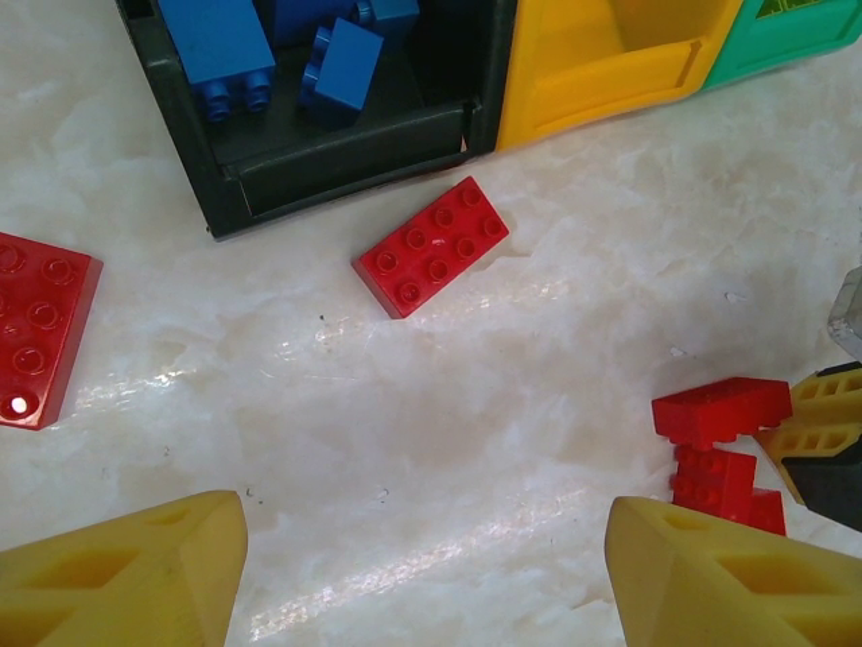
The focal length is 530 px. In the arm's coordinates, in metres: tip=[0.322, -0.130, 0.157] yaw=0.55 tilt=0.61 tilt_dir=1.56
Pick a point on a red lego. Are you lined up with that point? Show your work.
Red lego: pixel (441, 241)
Spot straight below the gripper: (309, 422)
Error right in the picture: about 0.051 m
Error up in the picture: about 0.078 m
Picture right, in the arm's axes = (cos(yaw), sin(yaw)) = (cos(0.55), sin(0.55)) = (0.853, 0.523)
Picture up, in the arm's axes = (-sin(yaw), cos(yaw)) = (-0.523, 0.853)
Move = error right * picture right + error up * picture up = 0.051 * (0.853, 0.523) + 0.078 * (-0.523, 0.853) = (0.003, 0.093) m
Goal = tip + move = (0.322, -0.130) + (0.003, 0.093) = (0.325, -0.037) m
Length of the move = sqrt(0.003^2 + 0.093^2) = 0.093 m
Lined up (within 0.02 m)? 0.093 >= 0.02, so no
